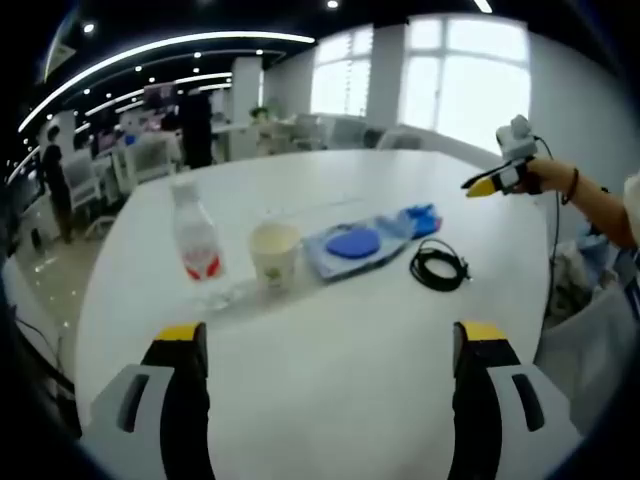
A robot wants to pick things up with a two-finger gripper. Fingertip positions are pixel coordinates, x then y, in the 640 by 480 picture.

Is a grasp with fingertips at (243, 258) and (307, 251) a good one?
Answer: Yes

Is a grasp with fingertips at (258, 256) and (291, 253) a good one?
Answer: No

